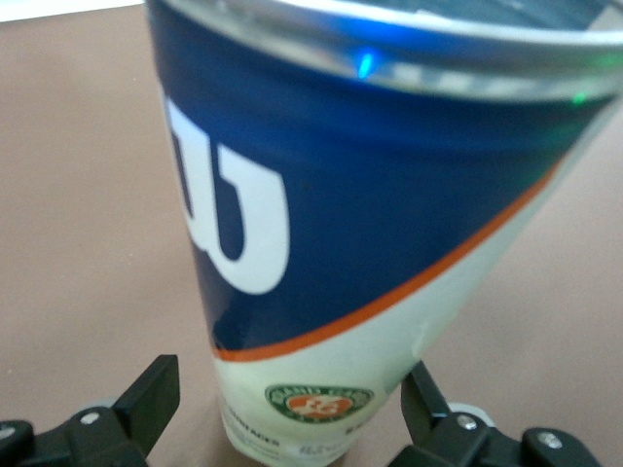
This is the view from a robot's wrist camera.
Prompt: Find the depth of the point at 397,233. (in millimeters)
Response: 93 mm

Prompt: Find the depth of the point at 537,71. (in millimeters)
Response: 126 mm

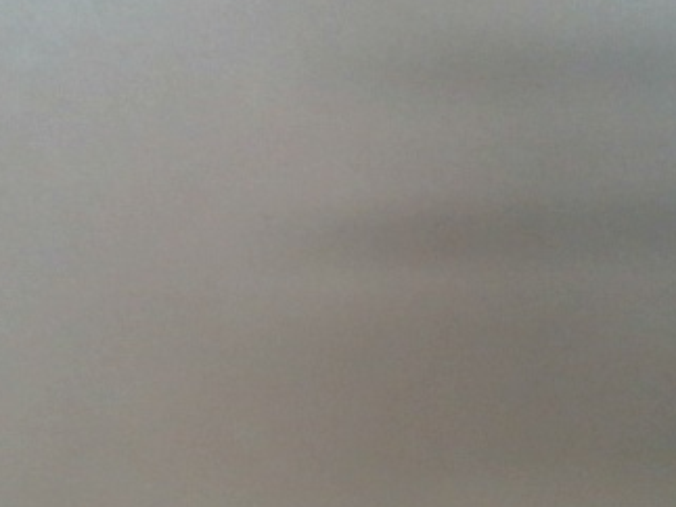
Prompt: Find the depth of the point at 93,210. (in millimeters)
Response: 556 mm

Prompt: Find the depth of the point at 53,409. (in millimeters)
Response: 599 mm

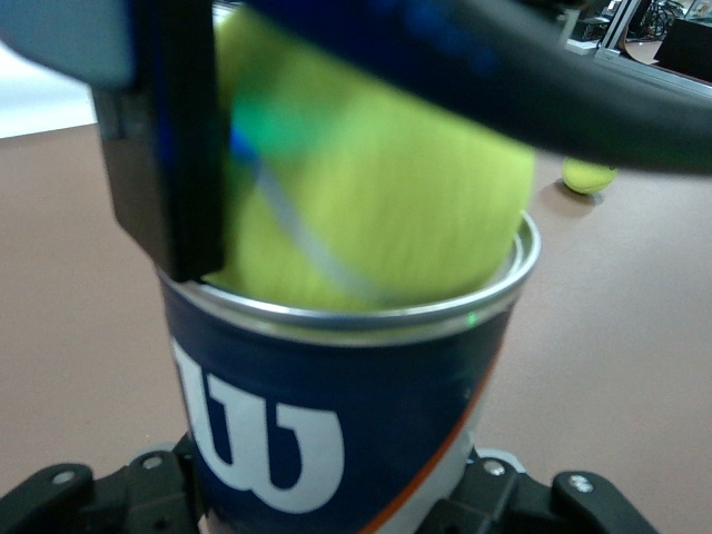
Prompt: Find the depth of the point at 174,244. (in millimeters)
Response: 64 mm

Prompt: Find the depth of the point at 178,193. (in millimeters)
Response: 61 mm

